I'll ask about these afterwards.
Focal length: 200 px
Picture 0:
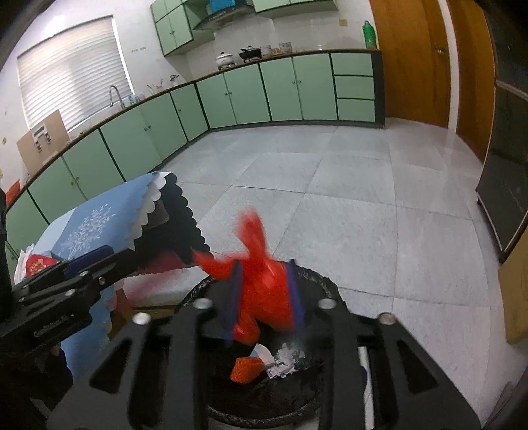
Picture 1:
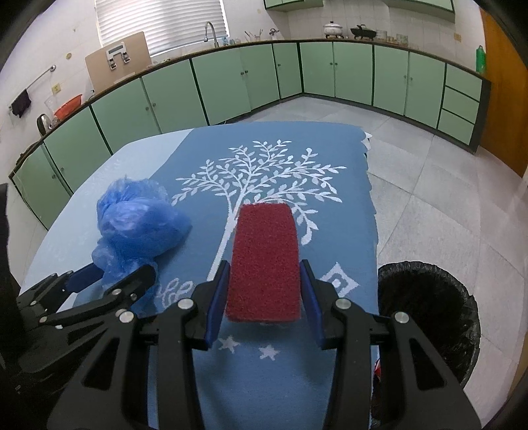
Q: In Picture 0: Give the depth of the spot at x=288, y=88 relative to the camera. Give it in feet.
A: 5.5 feet
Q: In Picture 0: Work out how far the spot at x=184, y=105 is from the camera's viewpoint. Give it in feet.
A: 6.5 feet
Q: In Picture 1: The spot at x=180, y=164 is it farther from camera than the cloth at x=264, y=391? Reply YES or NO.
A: YES
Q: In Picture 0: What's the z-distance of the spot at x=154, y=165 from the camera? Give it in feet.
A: 6.0 feet
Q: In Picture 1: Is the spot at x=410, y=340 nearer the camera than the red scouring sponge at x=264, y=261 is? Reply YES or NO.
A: YES
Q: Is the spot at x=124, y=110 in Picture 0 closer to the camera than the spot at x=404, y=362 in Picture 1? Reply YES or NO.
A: NO
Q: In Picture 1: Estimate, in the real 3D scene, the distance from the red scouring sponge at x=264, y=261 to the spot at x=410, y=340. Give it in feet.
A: 0.3 feet
